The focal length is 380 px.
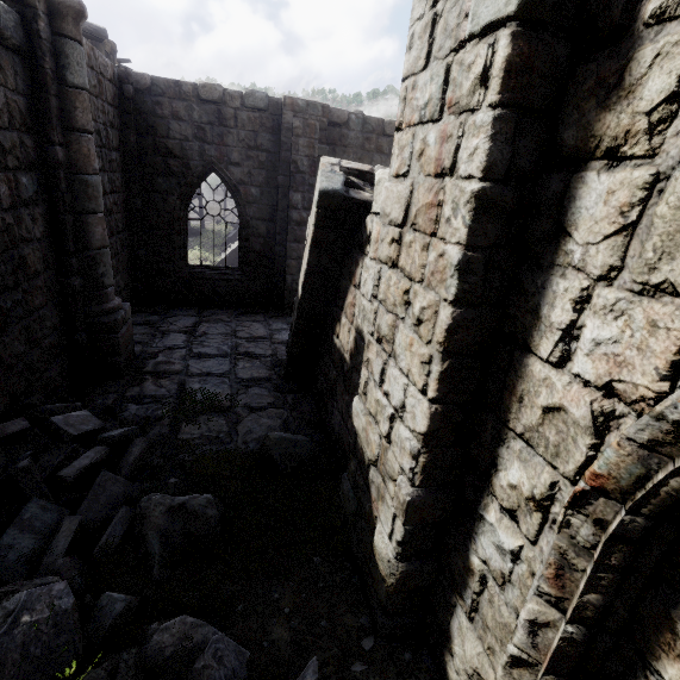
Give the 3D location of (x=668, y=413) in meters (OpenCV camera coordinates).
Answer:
(1.19, 0.27, 1.37)

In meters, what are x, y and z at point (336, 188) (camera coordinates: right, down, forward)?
(-0.04, -1.85, 4.61)

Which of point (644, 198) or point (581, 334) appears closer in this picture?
point (644, 198)

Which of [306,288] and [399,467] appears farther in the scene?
[306,288]

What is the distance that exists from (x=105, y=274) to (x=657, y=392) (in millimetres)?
7864

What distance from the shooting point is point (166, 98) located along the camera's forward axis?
9.78 meters

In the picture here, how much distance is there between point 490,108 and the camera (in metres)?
1.83

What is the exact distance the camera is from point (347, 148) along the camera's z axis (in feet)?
36.9

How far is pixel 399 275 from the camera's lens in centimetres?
284

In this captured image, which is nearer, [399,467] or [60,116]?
[399,467]

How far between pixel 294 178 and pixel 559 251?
10057 mm

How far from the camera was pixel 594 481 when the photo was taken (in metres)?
1.66

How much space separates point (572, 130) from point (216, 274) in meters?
11.2

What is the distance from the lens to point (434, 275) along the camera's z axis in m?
2.35

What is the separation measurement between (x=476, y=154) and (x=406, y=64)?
4.32 feet

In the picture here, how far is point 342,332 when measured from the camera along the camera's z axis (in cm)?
549

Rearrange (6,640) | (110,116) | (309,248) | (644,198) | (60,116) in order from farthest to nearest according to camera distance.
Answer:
(110,116)
(60,116)
(309,248)
(6,640)
(644,198)

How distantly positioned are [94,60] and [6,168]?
4649 millimetres

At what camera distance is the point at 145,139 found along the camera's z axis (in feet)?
32.8

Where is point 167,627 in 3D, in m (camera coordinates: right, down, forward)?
(-1.26, 2.08, 2.83)

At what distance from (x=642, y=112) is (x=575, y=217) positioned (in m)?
0.44

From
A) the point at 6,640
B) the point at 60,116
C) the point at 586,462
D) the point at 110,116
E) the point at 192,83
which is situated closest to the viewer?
the point at 586,462

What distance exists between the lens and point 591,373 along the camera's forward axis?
170cm
